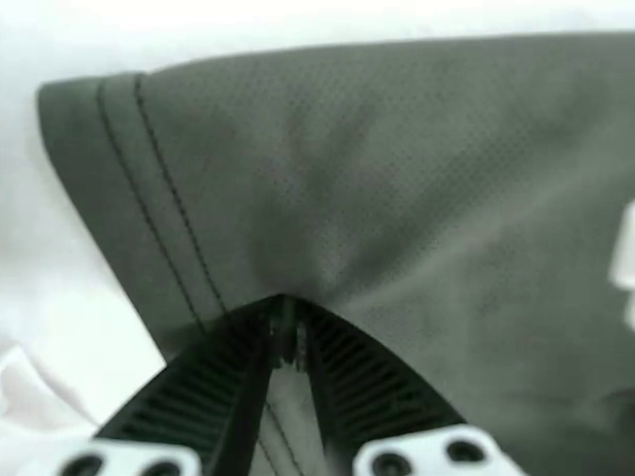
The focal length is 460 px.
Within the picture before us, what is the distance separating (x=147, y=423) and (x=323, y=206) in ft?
0.193

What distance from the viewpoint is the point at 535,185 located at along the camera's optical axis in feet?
0.373

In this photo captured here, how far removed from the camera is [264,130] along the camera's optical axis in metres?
0.099

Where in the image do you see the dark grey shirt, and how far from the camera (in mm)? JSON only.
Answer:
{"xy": [401, 197], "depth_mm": 110}

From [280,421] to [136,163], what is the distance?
88mm

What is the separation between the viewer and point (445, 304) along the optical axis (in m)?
0.133

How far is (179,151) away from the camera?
0.100 meters

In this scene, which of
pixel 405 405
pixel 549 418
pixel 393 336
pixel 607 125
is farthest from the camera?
pixel 549 418

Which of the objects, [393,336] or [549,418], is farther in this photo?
[549,418]

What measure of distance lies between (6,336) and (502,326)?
137 millimetres

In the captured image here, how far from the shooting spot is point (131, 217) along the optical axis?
0.354 ft

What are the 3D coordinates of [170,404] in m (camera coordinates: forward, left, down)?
(0.087, 0.027, 0.031)

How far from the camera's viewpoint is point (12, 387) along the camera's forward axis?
0.127 metres

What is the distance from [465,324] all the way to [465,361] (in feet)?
0.054

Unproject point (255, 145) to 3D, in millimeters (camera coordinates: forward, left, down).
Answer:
(100, 13, -20)

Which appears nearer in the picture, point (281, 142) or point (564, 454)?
point (281, 142)

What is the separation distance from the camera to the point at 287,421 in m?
0.144

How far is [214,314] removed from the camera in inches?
4.86
